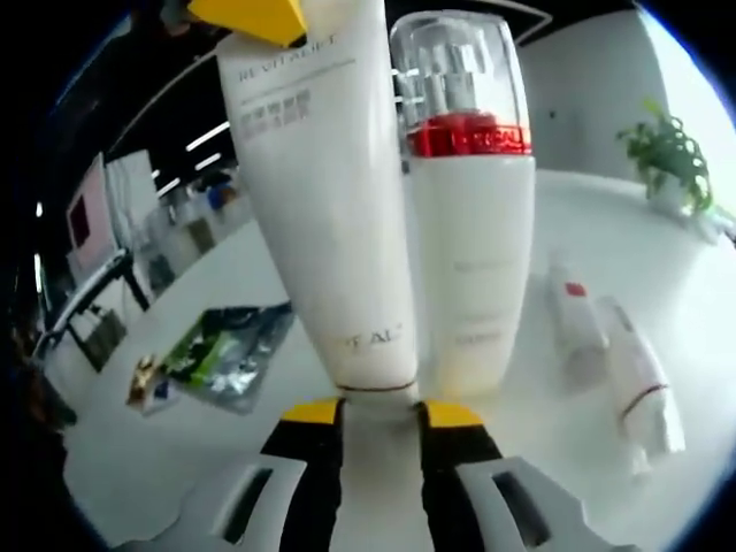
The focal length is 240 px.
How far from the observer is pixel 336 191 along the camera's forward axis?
0.056m

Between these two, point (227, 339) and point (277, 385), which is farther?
point (227, 339)

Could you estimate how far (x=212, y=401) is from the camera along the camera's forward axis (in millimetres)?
137

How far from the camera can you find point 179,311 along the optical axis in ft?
0.909

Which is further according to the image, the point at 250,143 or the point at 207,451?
the point at 207,451

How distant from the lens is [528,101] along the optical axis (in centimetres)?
217.0

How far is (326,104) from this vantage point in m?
0.045

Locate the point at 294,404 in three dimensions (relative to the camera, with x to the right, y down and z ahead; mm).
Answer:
(-55, 73, 134)

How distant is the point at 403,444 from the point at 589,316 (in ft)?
0.431

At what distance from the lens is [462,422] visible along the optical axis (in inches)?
3.08

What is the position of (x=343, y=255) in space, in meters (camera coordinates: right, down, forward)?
(-0.010, -0.008, 0.064)

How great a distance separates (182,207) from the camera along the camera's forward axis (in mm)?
2142

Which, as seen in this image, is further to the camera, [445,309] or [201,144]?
[201,144]

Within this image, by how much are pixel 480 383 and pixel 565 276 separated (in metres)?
0.112

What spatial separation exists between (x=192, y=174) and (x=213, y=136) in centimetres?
68.7

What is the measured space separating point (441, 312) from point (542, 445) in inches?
3.55

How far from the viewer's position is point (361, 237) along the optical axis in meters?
0.061
